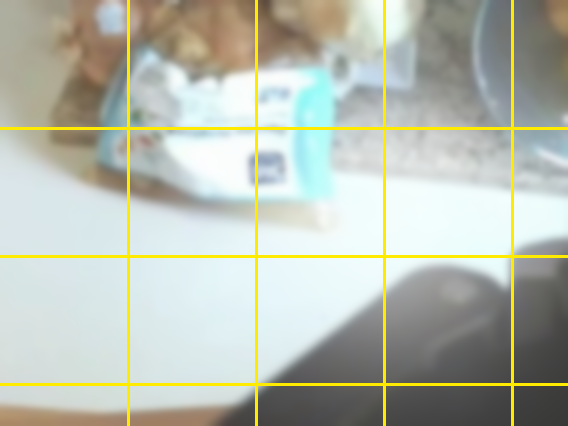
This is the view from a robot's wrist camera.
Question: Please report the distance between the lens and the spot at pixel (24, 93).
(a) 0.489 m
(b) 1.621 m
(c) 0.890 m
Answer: c

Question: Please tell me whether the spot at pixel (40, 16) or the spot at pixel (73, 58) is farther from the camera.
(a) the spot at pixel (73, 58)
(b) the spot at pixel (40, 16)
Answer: b

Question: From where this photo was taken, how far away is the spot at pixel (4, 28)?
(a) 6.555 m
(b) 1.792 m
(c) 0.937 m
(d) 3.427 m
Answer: c

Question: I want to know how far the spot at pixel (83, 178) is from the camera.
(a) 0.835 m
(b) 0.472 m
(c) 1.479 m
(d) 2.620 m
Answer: a

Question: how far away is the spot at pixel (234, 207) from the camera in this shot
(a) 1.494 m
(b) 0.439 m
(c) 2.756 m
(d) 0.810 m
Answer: d

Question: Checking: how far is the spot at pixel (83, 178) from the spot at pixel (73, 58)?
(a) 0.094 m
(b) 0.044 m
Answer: a

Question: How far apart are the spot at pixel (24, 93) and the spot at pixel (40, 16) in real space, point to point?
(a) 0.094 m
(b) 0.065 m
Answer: a

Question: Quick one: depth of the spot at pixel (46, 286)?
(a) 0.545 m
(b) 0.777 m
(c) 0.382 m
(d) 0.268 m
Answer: b

